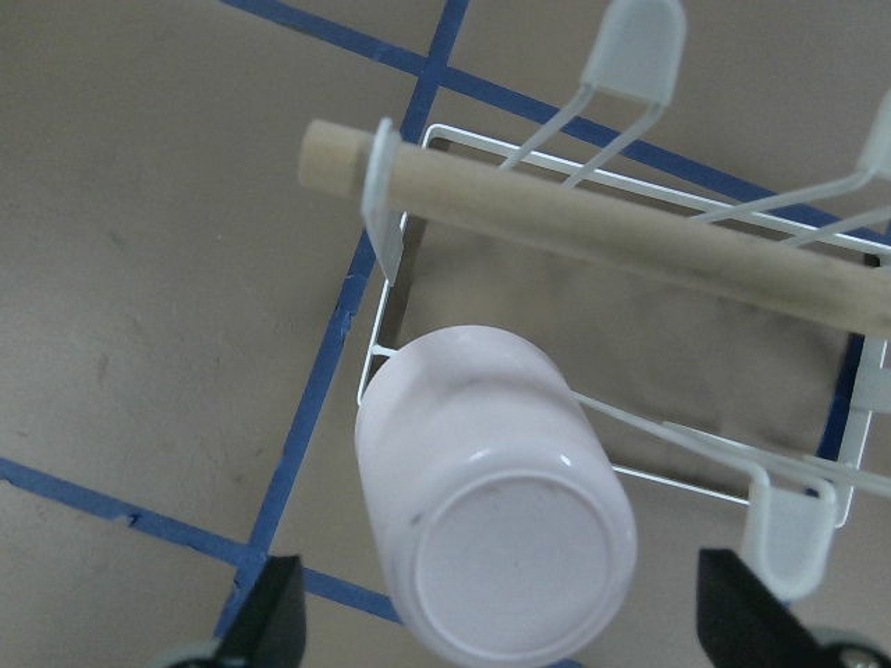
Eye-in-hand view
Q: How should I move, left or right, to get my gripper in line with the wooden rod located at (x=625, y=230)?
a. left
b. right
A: b
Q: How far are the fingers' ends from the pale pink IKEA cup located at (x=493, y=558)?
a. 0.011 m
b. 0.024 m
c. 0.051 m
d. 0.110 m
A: b
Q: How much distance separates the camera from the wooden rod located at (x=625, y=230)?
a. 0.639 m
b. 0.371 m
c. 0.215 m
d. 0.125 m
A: d
